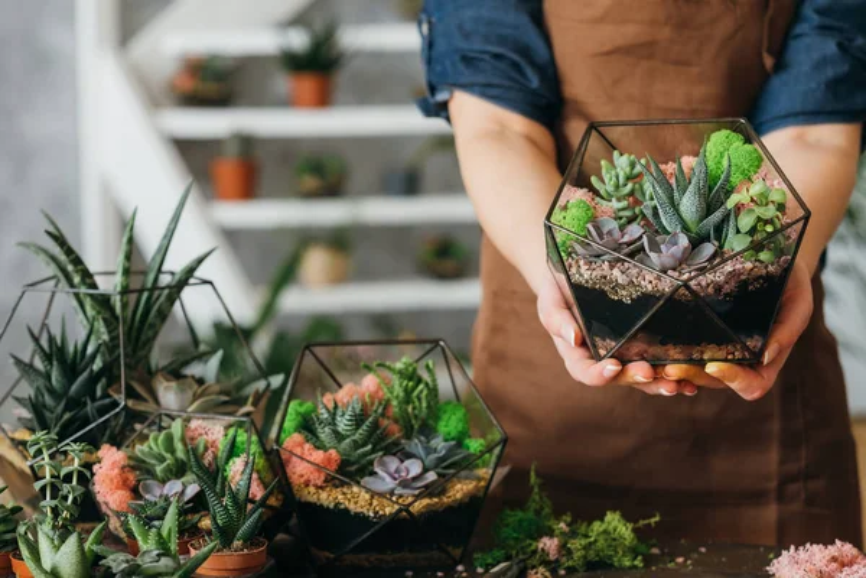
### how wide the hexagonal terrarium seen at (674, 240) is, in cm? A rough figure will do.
22 centimetres.

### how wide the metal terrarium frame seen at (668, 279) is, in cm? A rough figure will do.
22 centimetres.

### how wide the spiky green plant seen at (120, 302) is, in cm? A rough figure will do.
16 centimetres.

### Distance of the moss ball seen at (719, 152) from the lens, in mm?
1379 millimetres.

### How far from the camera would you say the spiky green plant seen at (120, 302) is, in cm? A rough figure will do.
149 centimetres.

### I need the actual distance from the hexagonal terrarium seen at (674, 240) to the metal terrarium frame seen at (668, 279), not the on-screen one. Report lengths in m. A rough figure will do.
0.03 metres.

